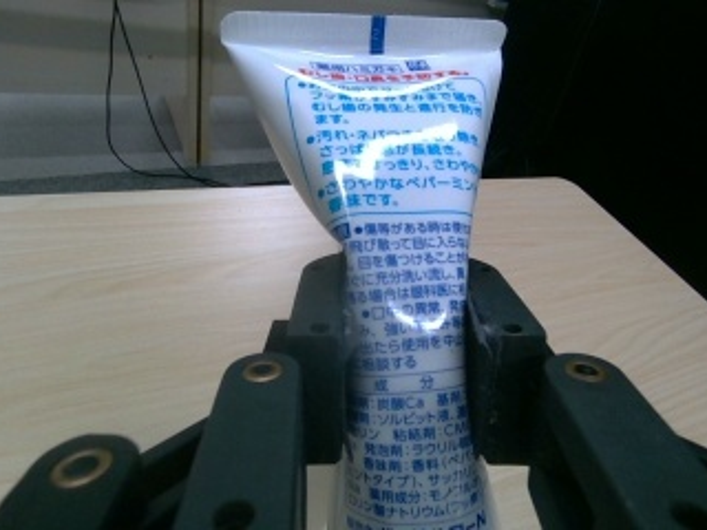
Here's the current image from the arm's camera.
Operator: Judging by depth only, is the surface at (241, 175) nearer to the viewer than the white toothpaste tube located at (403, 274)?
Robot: No.
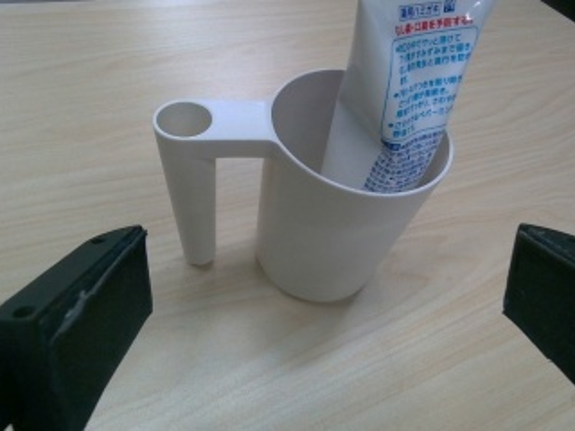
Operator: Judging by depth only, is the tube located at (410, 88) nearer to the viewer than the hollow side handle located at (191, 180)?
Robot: Yes.
